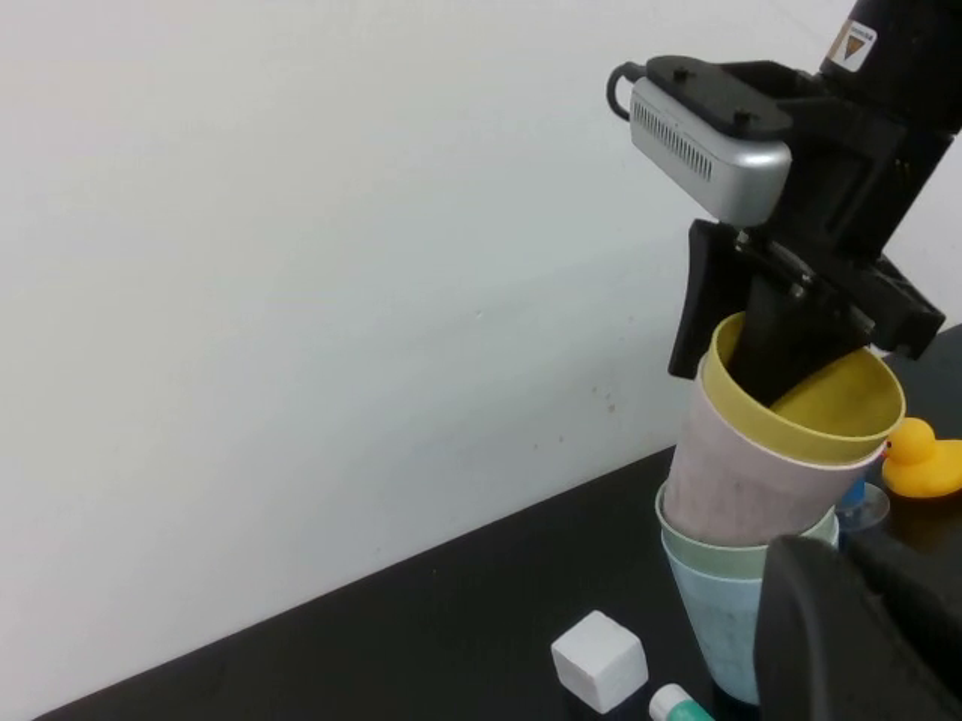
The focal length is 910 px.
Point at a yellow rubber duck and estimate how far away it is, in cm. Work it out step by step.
Position in the image: (923, 466)
Edges: (922, 421), (922, 497)
Span in pixels = 497 - 421 = 76 px
Real span ≈ 4.8 cm
Distance from the camera = focal length × real span / span in pixels = 910 × 4.8 / 76 = 57.5 cm
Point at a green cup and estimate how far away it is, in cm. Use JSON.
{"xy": [726, 562], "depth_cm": 38.9}
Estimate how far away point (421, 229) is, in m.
0.59
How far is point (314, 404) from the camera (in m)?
0.59
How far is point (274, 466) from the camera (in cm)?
59.5
